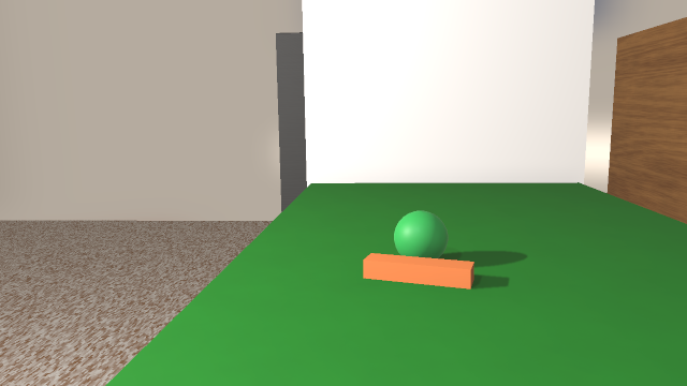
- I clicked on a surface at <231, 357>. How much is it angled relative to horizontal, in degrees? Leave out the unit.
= 0
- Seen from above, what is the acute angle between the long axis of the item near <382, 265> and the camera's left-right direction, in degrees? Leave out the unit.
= 20
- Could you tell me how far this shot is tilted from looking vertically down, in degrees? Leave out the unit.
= 81
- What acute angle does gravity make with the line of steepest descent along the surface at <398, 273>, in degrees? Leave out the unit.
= 0
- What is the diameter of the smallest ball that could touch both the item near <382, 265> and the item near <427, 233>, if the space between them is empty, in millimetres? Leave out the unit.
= 15
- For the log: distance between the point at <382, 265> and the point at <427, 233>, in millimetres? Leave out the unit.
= 69
